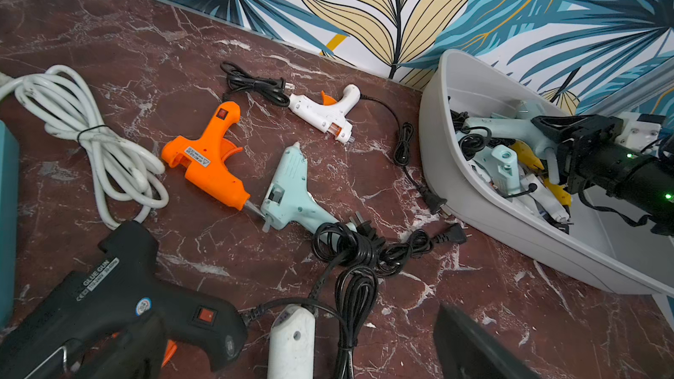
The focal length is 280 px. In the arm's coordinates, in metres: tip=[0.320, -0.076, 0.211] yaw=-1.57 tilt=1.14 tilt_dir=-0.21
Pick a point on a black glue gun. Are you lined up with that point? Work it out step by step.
Black glue gun: pixel (113, 301)
Going straight down, the gripper lands at: (217, 351)
Error right in the image ≈ -0.078 m
Error up in the image ≈ 0.029 m
Image right, in the arm's axes = (cos(yaw), sin(yaw)) = (cos(-1.57), sin(-1.57)) = (0.001, -1.000)
Image up, in the arm's axes = (-sin(yaw), cos(yaw)) = (1.000, 0.001)
Move = error right · image right + error up · image up = -0.078 · (0.001, -1.000) + 0.029 · (1.000, 0.001) = (0.029, 0.078) m
Target = tip + move = (0.320, -0.076) + (0.029, 0.078) = (0.349, 0.002) m
Length of the move = √(0.029² + 0.078²) = 0.083 m
Lined up (within 0.02 m)? 0.083 ≥ 0.02, so no
